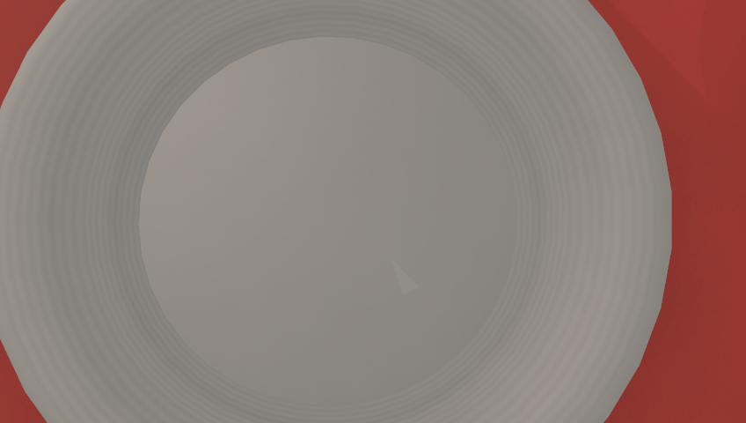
Input: What depth would a depth sensor at the camera report for the point at [367, 308]?
a: 54.8 centimeters b: 36.4 centimeters
Output: b
Input: Compute the norm of the vector from the point at [367, 308] to the point at [338, 252].
Output: 1.5 centimeters
Input: Say the depth of the point at [338, 252].
a: 36.7 centimeters b: 80.7 centimeters
Output: a
Input: The point at [264, 392] — depth?
a: 18.6 centimeters b: 69.6 centimeters c: 134.7 centimeters d: 36.0 centimeters
Output: d
Input: Distance from camera to the point at [122, 420]: does it exceed 23 centimeters?
a: No b: Yes
Output: b
Input: What's the range from the camera to the point at [5, 116]?
a: 23.3 centimeters b: 36.2 centimeters
Output: b
Input: What's the depth of the point at [299, 300] in this frame?
a: 36.4 centimeters b: 23.1 centimeters
Output: a
Input: depth from camera for the point at [558, 32]
a: 37.0 centimeters b: 75.8 centimeters
Output: a
